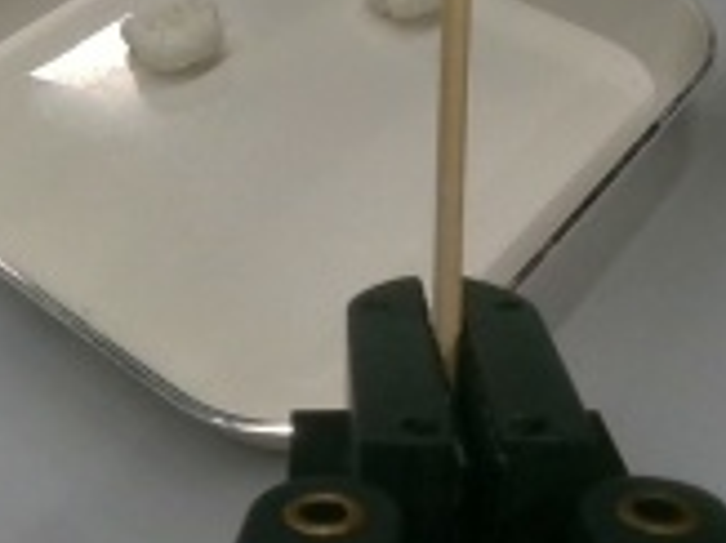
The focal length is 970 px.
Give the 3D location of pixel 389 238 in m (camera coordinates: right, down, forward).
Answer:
(0.005, -0.006, 0.192)

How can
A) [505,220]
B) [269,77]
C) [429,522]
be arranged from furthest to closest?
[269,77] > [505,220] > [429,522]

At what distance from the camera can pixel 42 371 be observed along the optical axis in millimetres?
172

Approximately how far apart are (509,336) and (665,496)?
2.4 centimetres

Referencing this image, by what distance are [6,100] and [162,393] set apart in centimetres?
10.2

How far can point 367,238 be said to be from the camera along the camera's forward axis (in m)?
0.192

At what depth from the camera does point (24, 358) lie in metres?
0.174

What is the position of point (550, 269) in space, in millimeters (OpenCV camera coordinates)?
(36, 0, 189)

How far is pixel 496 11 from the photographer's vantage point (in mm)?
240

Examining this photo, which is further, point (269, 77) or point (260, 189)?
point (269, 77)

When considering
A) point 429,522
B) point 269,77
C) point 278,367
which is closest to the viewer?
point 429,522

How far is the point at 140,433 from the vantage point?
164mm

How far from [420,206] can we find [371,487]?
129 mm

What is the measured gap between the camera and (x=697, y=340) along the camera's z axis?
0.588 feet

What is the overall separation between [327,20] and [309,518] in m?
0.184

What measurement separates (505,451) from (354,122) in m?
0.148

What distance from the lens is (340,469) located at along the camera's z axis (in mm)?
80

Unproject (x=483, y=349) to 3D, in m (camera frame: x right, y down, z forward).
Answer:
(0.011, 0.007, 0.087)

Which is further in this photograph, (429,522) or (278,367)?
(278,367)

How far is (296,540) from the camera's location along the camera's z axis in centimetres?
6.6

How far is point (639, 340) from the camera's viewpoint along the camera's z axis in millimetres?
179

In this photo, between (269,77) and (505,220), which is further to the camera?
(269,77)

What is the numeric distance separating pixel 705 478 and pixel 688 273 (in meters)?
0.045
